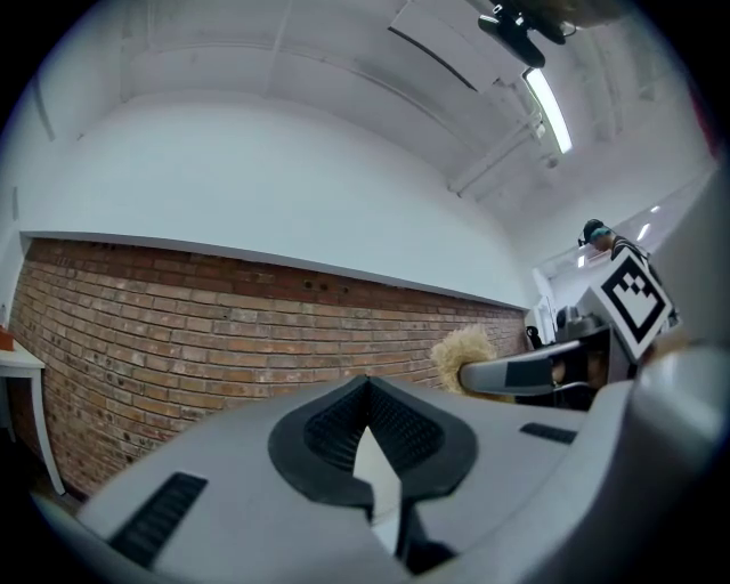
- I'm trying to figure out if the surface at (350,161) or the scrubber at (461,356) is closer to the camera. Which?
- the scrubber at (461,356)
- I'm trying to figure out if the surface at (359,276) or the surface at (380,402) is closer to the camera. Which?
- the surface at (380,402)
- I'm trying to figure out if the surface at (379,194) or the surface at (464,216) is closer to the camera. Which?
- the surface at (379,194)
- I'm trying to figure out if the surface at (478,303) or the surface at (400,224) is closer to the camera. Which?
- the surface at (400,224)
